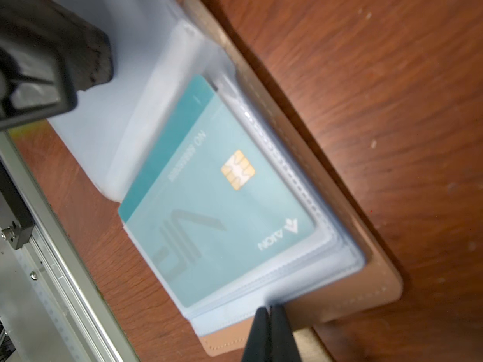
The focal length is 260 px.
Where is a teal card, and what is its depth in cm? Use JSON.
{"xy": [211, 211], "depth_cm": 9.1}
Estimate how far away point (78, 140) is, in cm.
12.2
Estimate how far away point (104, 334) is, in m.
0.221
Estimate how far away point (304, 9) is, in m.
0.066
